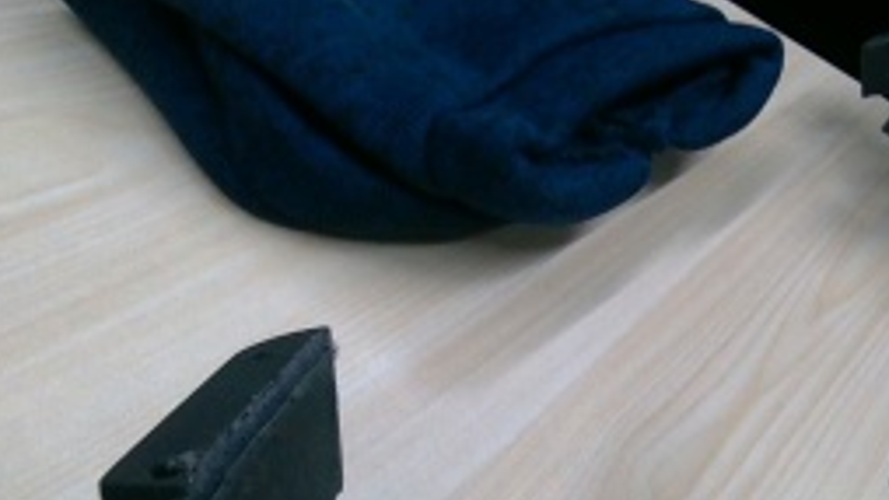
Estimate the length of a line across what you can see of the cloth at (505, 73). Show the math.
Actual span ~ 20.3 cm
Endpoints: (131, 73), (775, 73)
Apparent span = 775 - 131 = 644 px
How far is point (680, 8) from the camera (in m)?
0.269
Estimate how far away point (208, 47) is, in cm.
18.5
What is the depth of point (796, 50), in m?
0.395
